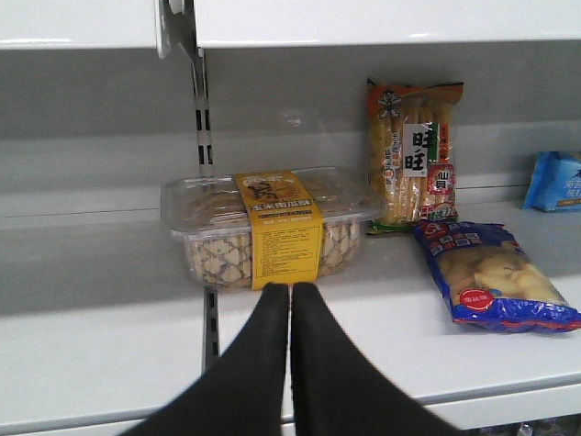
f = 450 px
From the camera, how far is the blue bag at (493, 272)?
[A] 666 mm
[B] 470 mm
[B] 470 mm
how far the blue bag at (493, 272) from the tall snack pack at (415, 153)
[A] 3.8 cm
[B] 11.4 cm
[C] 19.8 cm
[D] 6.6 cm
[C] 19.8 cm
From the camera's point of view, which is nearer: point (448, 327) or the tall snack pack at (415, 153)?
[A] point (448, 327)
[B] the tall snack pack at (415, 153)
[A] point (448, 327)
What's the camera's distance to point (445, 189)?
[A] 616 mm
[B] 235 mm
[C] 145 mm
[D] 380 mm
[A] 616 mm
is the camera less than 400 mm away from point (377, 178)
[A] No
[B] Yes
[A] No
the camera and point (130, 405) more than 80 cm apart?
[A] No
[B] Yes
[A] No
